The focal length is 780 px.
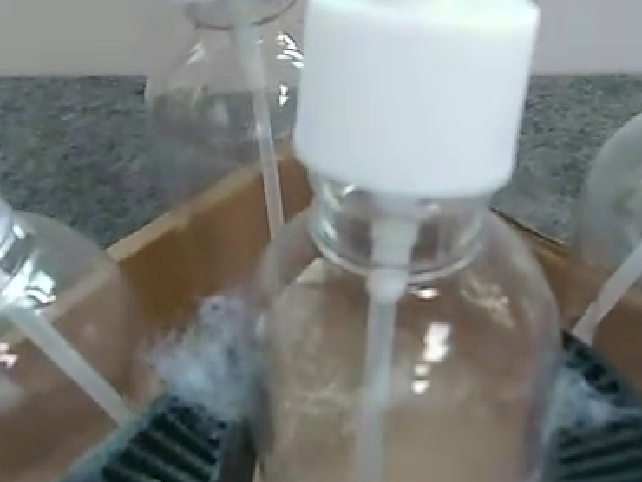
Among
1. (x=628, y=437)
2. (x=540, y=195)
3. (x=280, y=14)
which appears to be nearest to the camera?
(x=628, y=437)

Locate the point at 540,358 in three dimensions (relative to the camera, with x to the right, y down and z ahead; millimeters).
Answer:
(28, 15, 100)

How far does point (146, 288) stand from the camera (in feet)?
0.582

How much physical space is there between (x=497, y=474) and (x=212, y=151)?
0.073 meters

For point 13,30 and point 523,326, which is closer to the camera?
point 523,326

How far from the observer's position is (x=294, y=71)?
0.437ft

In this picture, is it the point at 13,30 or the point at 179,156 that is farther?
the point at 13,30

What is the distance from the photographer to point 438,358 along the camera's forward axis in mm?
94

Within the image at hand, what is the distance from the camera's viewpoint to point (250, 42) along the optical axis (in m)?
0.127

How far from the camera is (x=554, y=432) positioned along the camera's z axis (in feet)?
0.320

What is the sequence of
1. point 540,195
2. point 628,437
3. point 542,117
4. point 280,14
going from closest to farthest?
1. point 628,437
2. point 280,14
3. point 540,195
4. point 542,117

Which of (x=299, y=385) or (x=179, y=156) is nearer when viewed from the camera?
(x=299, y=385)

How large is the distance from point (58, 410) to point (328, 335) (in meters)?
0.036

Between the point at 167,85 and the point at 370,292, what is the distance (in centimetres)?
6.6

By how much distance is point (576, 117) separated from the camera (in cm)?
26.2

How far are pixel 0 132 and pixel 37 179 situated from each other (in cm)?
3.7

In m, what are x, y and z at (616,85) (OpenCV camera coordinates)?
(0.102, -0.054, 0.272)

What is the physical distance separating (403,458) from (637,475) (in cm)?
2.7

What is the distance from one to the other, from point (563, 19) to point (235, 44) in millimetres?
189

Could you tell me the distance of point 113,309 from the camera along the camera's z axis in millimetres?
105

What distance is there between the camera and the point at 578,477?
0.295 ft

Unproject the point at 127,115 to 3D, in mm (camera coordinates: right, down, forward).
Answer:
(-71, -46, 289)

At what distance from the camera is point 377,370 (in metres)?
0.094
